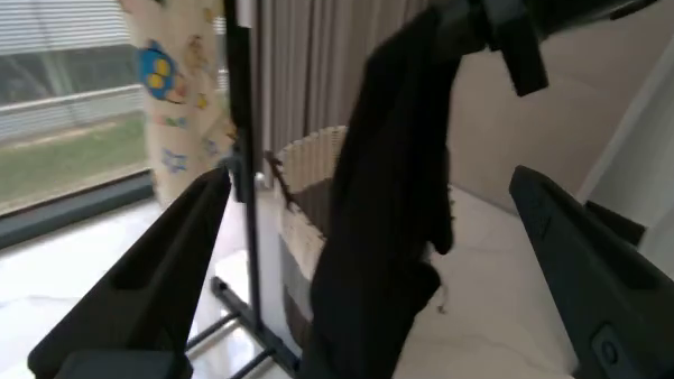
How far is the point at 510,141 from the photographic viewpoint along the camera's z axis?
4.815ft

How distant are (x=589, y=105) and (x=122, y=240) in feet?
4.94

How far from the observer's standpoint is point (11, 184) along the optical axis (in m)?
0.95

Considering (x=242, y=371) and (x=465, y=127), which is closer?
(x=242, y=371)

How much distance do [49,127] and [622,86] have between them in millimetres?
1662

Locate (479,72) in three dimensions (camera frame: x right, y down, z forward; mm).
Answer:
(577, -475, 1474)

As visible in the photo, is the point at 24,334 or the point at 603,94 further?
the point at 603,94

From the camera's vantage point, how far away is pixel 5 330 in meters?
0.77

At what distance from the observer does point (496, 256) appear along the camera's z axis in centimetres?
129.2

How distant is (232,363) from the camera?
77.9cm

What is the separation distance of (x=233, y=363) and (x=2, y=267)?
625mm

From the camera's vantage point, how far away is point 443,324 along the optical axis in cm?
102.6

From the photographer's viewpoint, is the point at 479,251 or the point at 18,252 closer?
the point at 18,252

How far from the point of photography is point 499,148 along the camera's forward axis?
1.50 meters

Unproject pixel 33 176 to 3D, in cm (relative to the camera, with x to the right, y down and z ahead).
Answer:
(-80.8, -3.4, 97.7)

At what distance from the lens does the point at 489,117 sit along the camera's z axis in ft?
4.89

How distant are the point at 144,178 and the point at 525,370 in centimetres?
121.7

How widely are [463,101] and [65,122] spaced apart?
1.40 metres

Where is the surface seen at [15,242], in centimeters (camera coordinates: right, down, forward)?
(-82.0, 13.6, 93.8)

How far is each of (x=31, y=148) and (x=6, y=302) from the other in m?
0.39

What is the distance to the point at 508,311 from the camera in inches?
42.06
